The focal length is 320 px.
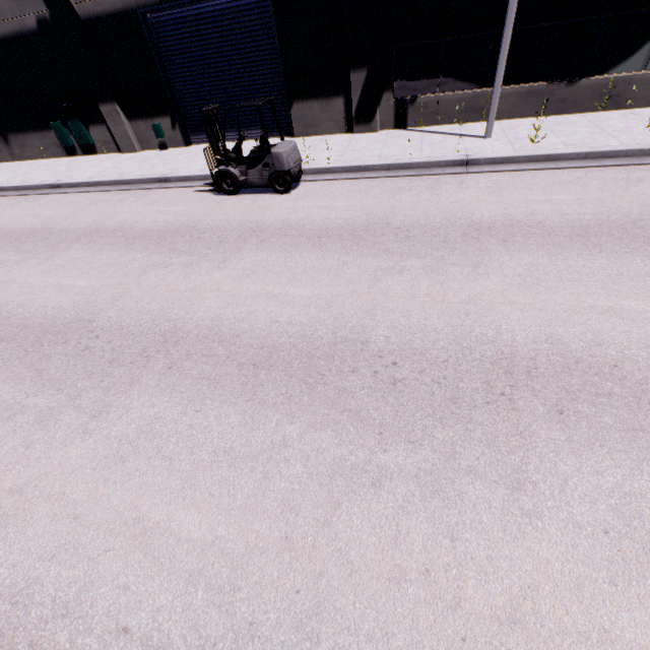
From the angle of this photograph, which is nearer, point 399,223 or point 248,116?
point 399,223

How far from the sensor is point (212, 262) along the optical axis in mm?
6996

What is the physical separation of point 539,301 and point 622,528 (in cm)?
305

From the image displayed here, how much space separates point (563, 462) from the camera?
3.16 meters

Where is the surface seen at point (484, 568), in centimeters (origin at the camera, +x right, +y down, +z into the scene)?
(130, 198, 265)

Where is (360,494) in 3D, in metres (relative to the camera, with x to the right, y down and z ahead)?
(0.34, 1.66, 3.18)

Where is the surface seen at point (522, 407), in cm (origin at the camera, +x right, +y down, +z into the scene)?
(221, 93, 364)

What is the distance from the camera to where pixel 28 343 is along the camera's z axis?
567 centimetres

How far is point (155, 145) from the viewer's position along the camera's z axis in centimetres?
1489

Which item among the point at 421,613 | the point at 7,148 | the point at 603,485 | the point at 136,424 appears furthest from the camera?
the point at 7,148

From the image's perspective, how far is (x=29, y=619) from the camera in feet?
9.11

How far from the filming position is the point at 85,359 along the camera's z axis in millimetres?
5184

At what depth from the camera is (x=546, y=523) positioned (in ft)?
9.24

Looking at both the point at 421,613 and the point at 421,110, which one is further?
the point at 421,110

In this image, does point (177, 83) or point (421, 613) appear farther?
point (177, 83)

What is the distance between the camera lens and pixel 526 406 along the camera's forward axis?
3.64 m

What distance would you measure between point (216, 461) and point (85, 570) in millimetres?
1391

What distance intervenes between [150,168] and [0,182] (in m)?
7.45

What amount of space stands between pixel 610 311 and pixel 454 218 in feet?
11.5

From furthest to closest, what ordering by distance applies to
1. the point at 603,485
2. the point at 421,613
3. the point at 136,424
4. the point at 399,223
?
the point at 399,223, the point at 136,424, the point at 603,485, the point at 421,613

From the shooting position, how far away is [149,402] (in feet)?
14.3

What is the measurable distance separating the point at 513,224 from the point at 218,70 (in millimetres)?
12616

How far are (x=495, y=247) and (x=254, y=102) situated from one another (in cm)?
726
